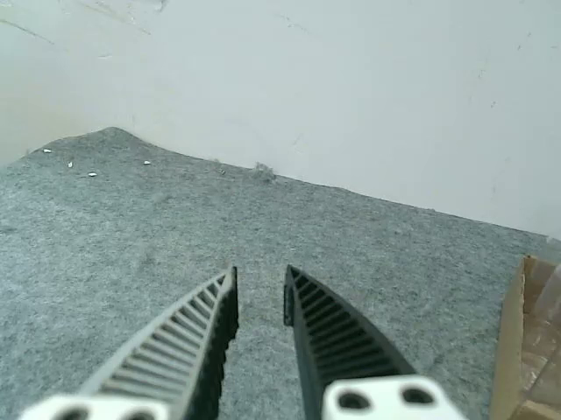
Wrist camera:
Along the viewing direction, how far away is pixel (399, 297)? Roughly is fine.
Around 31 cm.
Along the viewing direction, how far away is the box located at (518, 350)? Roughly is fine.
Around 23 cm.
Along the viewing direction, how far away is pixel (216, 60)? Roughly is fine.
Around 43 cm.
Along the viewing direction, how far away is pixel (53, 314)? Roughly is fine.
Around 27 cm.
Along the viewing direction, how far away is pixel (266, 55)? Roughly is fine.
Around 41 cm.
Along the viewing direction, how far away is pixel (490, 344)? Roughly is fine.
Around 28 cm.
